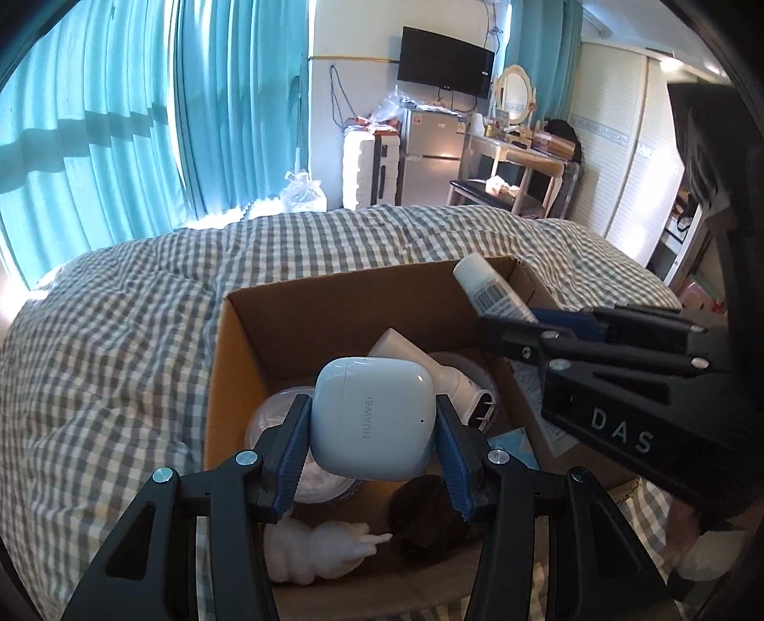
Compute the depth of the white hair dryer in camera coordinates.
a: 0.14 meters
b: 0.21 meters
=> b
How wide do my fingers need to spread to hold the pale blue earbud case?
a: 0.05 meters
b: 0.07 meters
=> a
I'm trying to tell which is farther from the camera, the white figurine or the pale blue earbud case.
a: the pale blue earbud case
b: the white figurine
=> b
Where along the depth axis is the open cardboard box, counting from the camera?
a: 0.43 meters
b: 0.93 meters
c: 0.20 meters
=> c
